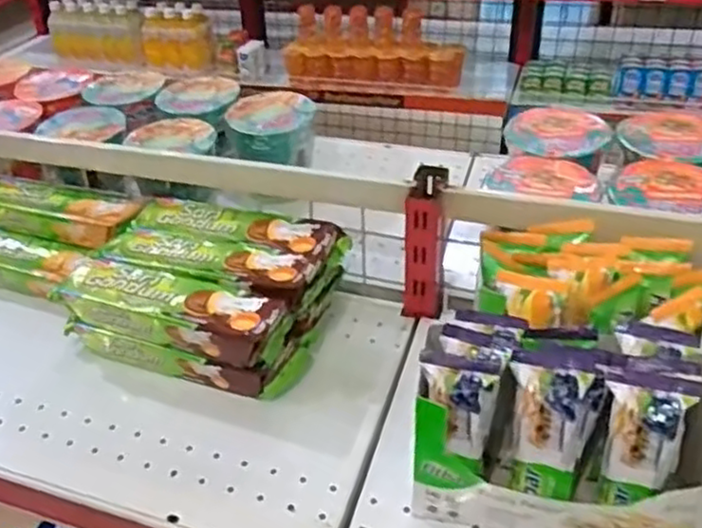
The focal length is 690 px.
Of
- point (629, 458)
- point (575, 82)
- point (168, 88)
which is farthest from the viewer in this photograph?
point (575, 82)

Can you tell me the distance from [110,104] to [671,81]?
1350 millimetres

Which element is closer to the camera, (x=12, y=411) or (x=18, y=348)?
(x=12, y=411)

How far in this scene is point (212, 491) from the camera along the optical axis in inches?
21.03

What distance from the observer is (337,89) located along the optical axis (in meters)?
1.881

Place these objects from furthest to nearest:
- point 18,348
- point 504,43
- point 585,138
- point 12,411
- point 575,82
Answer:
point 504,43 > point 575,82 > point 585,138 > point 18,348 > point 12,411

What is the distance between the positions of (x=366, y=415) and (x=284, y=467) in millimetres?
85

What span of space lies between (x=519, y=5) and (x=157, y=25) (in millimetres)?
1043

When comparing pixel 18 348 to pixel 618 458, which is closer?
pixel 618 458

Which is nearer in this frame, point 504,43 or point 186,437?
point 186,437

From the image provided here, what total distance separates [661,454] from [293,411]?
28.8cm

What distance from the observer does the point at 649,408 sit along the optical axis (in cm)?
42.5

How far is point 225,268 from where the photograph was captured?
2.074ft

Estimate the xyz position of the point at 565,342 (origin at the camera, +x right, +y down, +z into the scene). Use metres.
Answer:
(0.143, 0.052, 0.473)

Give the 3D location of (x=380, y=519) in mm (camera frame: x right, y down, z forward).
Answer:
(21, 185, 512)

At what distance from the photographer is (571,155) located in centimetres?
73.2

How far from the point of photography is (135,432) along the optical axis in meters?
0.579

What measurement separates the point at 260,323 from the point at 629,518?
294mm

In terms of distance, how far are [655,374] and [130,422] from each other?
41.0 cm

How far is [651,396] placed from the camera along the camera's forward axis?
425mm

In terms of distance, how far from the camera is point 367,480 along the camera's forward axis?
21.22 inches

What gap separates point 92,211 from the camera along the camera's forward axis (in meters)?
0.731

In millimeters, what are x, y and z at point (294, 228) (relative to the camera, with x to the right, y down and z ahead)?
(-57, -36, 685)
